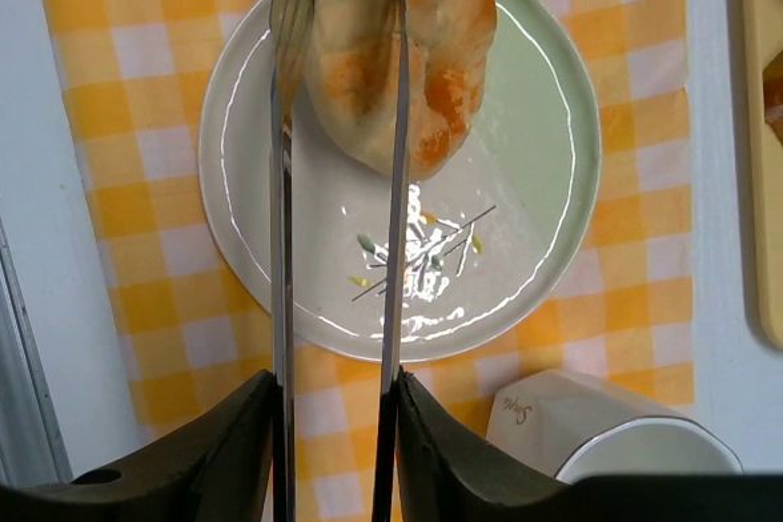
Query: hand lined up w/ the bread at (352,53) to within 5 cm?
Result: Yes
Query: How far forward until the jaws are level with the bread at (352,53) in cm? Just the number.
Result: 14.0
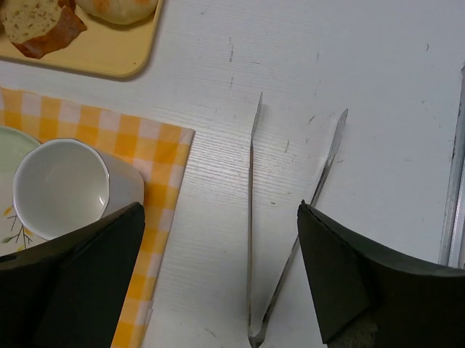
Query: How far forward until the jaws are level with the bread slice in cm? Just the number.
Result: 27.5
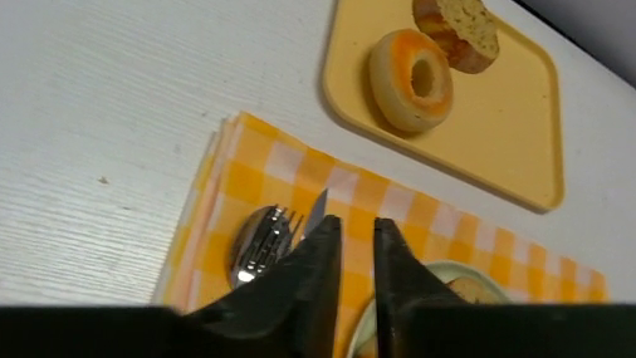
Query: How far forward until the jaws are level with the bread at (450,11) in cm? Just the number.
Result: 36.6
